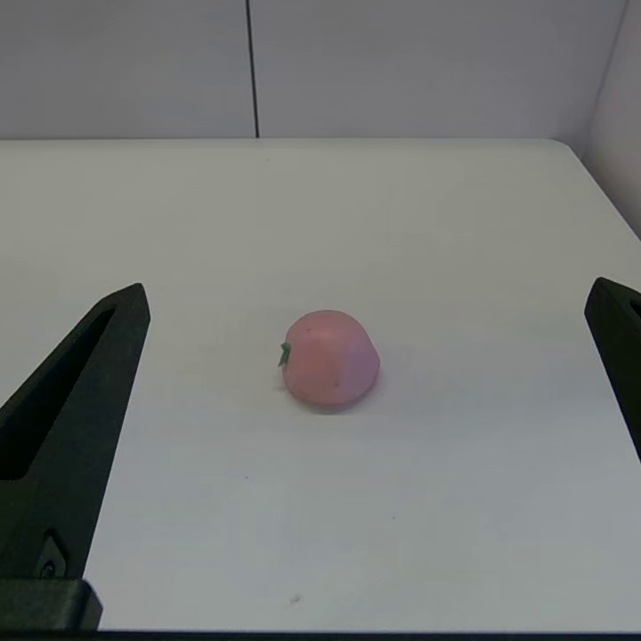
How far is the peach seen at (329, 358) from me, looking through this camera? (in centimetres)
The peach seen at (329, 358) is at a depth of 33.9 cm.
The peach seen at (329, 358) — how wide is it in reality? (in centimetres)
The breadth of the peach seen at (329, 358) is about 6.1 cm.
